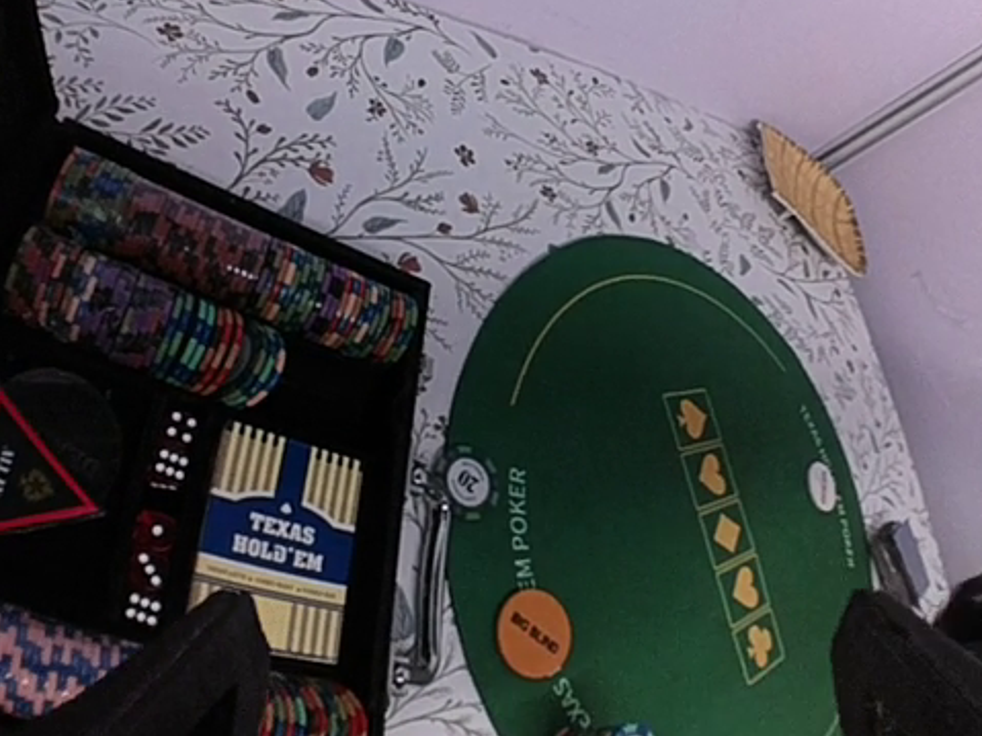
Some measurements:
the metal handle near column 415, row 671 left or right of hand: left
claw tip to the orange disc near column 534, row 620 distance: 27.8 cm
Image-frame vertical shift to point the fingers at the metal handle near column 415, row 671: down
fingers to the metal handle near column 415, row 671 forward along the tool axis: 11.6 cm
